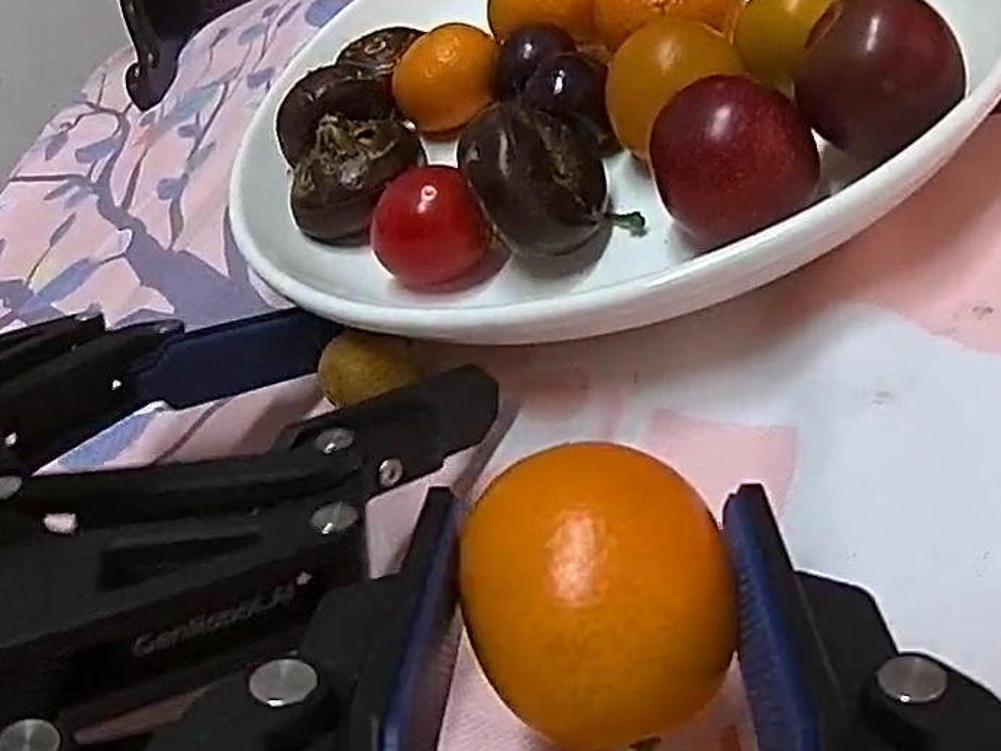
Query: How broad is the orange at (x=594, y=567) (m)? Round it.
Result: 0.03
Query: What's the camera's distance to the orange at (x=594, y=567) (m)? Round it.
Result: 0.10
